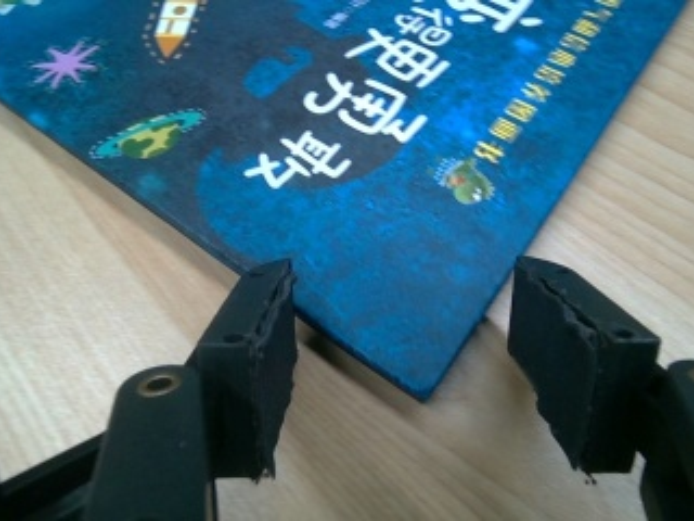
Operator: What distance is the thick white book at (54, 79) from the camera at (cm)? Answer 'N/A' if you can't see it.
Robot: N/A
